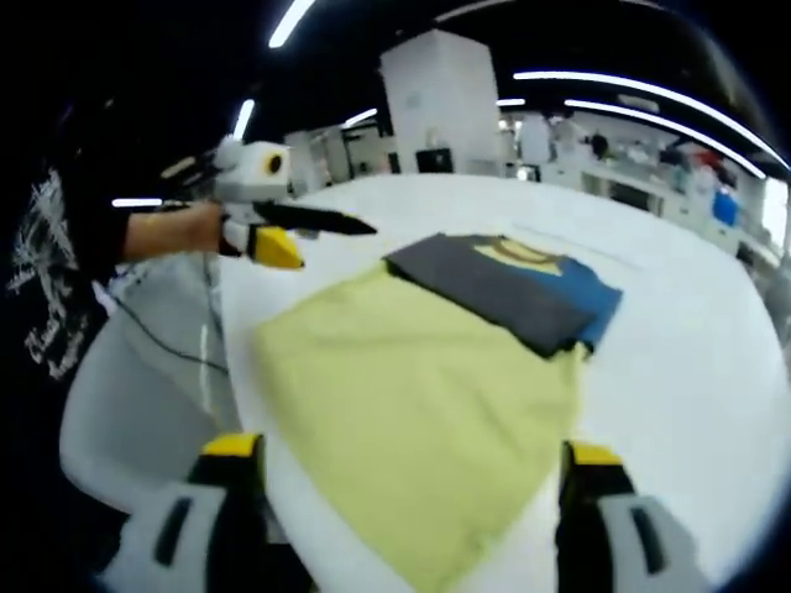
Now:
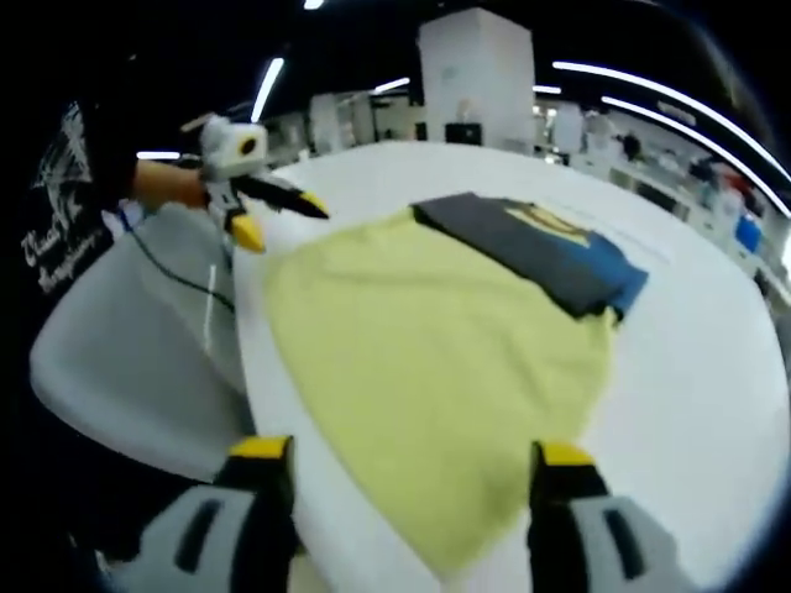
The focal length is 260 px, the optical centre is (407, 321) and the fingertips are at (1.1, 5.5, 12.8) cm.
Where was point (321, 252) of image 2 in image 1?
[302, 317]
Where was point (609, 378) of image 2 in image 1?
[580, 415]
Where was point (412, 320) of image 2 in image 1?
[390, 383]
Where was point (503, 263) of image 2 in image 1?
[474, 311]
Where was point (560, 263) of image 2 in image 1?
[530, 301]
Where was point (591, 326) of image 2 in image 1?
[561, 364]
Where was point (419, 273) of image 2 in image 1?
[394, 333]
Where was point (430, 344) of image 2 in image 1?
[408, 405]
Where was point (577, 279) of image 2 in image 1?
[547, 316]
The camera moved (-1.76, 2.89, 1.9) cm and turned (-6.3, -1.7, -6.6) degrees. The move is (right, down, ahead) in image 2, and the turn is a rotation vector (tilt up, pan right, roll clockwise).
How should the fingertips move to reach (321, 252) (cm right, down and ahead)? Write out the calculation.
Match in image 1: (302, 317)
Lens distortion: too large to triangulate
Depth by eye ≈ 31.5 cm
Right of the camera ≈ -11.1 cm
Down from the camera ≈ -8.9 cm
From the fingertips = (right, down, depth) − fingertips = (-11.1, -8.9, 31.5) − (1.1, 5.5, 12.8) = (-12.2, -14.4, 18.7) cm
If I closed now, would that point be between the fingertips? no
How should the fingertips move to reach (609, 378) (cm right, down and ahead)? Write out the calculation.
Match in image 1: (580, 415)
Lens distortion: too large to triangulate
Depth by eye ≈ 15.0 cm
Right of the camera ≈ 15.3 cm
Down from the camera ≈ 4.3 cm
From the fingertips = (right, down, depth) − fingertips = (15.3, 4.3, 15.0) − (1.1, 5.5, 12.8) = (14.2, -1.2, 2.2) cm
If I closed now, would that point be between the fingertips? no
